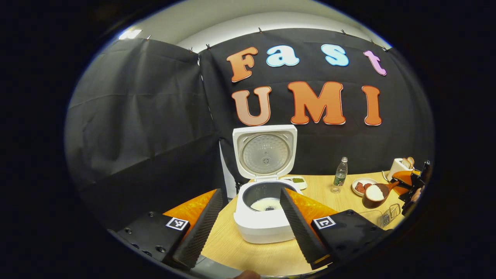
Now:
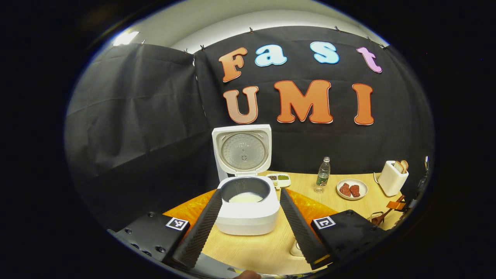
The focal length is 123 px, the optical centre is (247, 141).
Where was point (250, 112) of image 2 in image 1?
[262, 113]
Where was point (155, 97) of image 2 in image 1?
[160, 95]
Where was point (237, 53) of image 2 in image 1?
[247, 53]
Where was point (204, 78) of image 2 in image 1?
[210, 78]
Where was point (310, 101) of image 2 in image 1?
[324, 102]
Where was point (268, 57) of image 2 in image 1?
[280, 57]
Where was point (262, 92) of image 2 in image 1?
[274, 92]
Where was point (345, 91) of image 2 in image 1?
[355, 92]
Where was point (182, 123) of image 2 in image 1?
[189, 125]
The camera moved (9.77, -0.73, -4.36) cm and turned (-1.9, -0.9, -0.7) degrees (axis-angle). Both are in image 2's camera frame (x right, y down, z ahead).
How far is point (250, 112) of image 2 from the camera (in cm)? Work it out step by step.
Match in image 1: (262, 113)
Lens distortion: small
Without the rotation = (262, 113) rotated by (1.9, 0.9, 0.7) degrees = (264, 109)
Parallax in x = 264 - 250 = 14 px
Pixels from centre = 264 - 247 = 17 px
Depth = (focal length * move right - pixels from centre * move ahead) / parallax = (123 * 9.77 - 17 * (-4.36)) / 14 = (1201.71 - (-74.12)) / 14 = 1275.83 / 14 = 91.1 cm
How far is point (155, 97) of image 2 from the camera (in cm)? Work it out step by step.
Match in image 1: (160, 95)
Lens distortion: too large to triangulate
Depth by eye: about 62.5 cm
